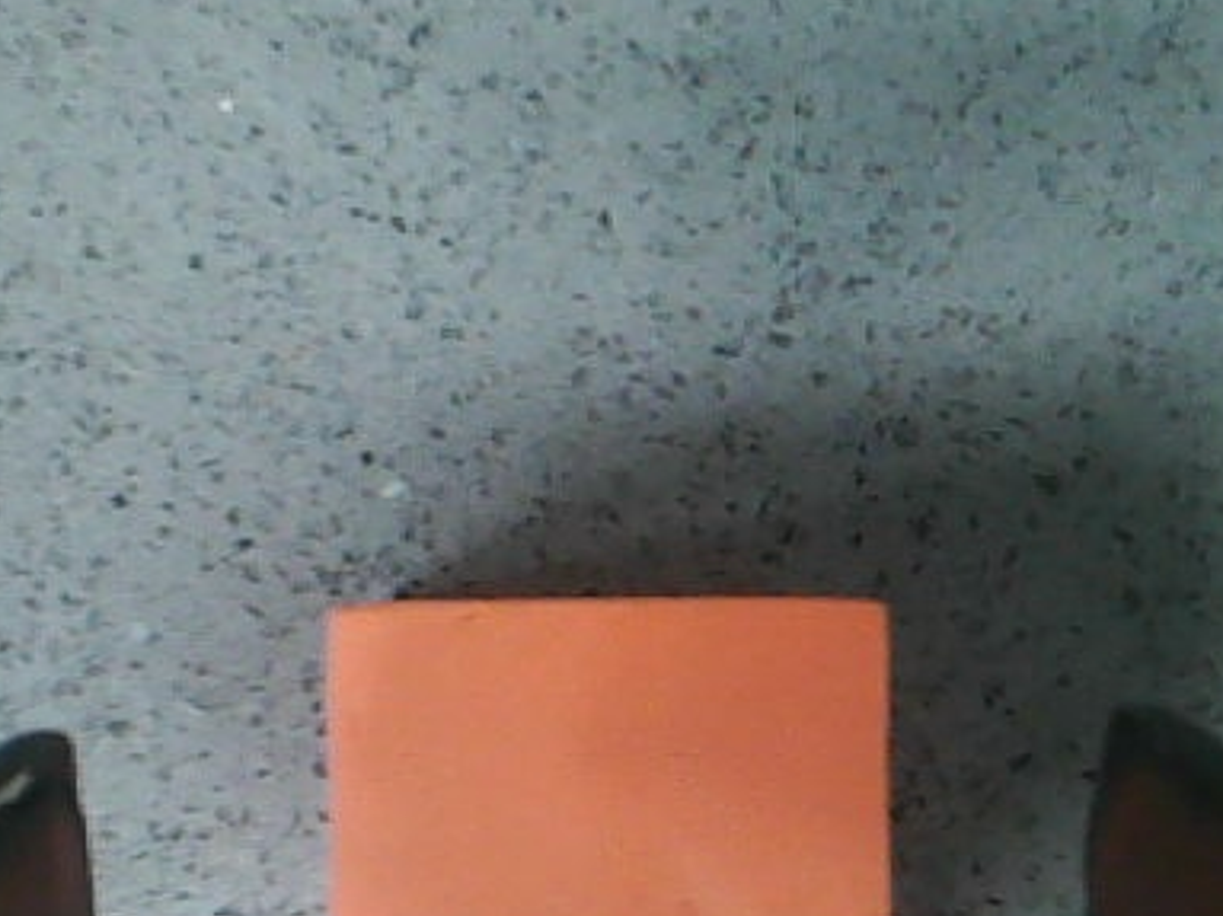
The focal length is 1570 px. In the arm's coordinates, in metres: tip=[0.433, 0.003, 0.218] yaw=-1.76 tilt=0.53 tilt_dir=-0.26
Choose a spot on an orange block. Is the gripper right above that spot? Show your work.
Orange block: pixel (614, 805)
Going straight down, the gripper lands at: (606, 794)
Offset right in the image ~ 0.001 m
Offset up in the image ~ -0.002 m
Image right, in the arm's axes = (cos(yaw), sin(yaw)) = (cos(-1.76), sin(-1.76)) = (-0.188, -0.982)
Image up, in the arm's axes = (-sin(yaw), cos(yaw)) = (0.982, -0.188)
Move = offset right * image right + offset up * image up = 0.001 * (-0.188, -0.982) + (-0.002) * (0.982, -0.188) = (-0.002, -0.001) m
Target = tip + move = (0.433, 0.003) + (-0.002, -0.001) = (0.431, 0.002) m
Distance to move = sqrt((-0.002)**2 + (-0.001)**2) = 0.002 m
Lined up (within 0.02 m)? 0.002 < 0.02, so yes
